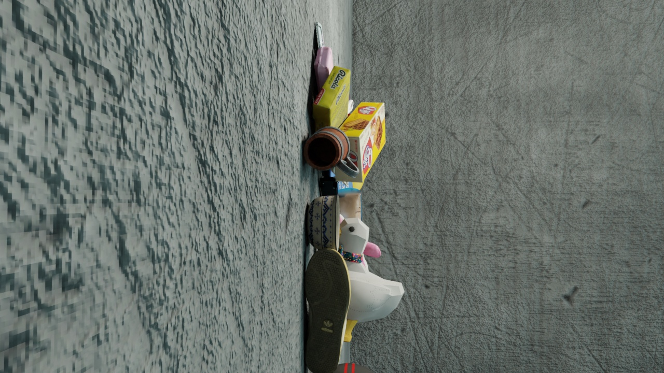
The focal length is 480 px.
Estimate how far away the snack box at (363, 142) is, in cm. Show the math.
Edges: (366, 101), (356, 182)
Physical size ≈ 18.6 cm
Size in the image = √((366 - 356)² + (182 - 101)²) = 82 px
Depth = focal length · physical size / size in the image = 480 · 18.6 / 82 = 108.9 cm
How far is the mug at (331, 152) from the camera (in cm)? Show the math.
Edges: (306, 140), (359, 172)
Physical size ≈ 11.9 cm
Size in the image = √((359 - 306)² + (172 - 140)²) = 62 px
Depth = focal length · physical size / size in the image = 480 · 11.9 / 62 = 92.1 cm
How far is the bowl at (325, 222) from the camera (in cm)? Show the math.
Edges: (324, 195), (323, 249)
Physical size ≈ 10.5 cm
Size in the image = √((324 - 323)² + (249 - 195)²) = 54 px
Depth = focal length · physical size / size in the image = 480 · 10.5 / 54 = 93.3 cm
